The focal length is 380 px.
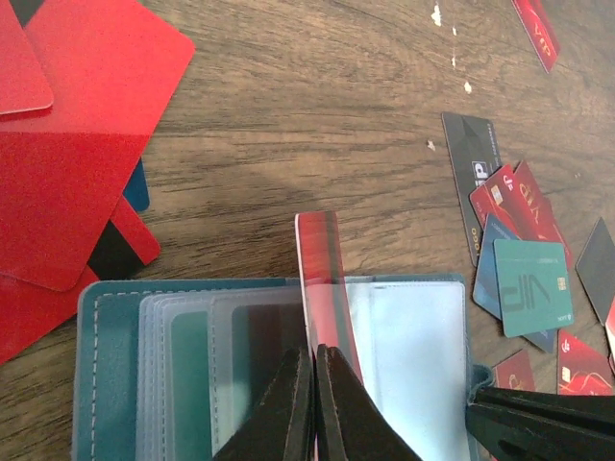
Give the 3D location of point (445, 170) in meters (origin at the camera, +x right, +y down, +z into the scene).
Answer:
(0.070, -0.033, 0.197)

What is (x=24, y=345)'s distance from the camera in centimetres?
8.5

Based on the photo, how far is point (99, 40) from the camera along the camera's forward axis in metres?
0.10

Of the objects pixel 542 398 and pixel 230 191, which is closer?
pixel 230 191

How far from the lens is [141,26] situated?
11.3cm

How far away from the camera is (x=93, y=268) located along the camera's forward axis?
0.10 metres

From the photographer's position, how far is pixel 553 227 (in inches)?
10.29

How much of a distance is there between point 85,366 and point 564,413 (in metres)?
0.16

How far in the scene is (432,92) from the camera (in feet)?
0.67

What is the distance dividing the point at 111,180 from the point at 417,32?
180mm

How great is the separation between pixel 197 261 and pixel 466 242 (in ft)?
0.47

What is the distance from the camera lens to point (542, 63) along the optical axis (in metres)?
0.30

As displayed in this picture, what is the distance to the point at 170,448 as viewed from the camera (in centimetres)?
7.6

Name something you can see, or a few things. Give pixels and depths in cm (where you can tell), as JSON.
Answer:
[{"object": "teal card holder", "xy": [106, 317], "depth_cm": 8.9}, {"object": "red card", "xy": [322, 259]}]

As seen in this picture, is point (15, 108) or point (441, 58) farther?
point (441, 58)

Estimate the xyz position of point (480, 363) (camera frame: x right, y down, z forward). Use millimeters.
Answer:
(85, 65, 188)

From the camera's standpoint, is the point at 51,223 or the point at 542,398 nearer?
the point at 51,223

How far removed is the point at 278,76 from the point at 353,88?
39 mm
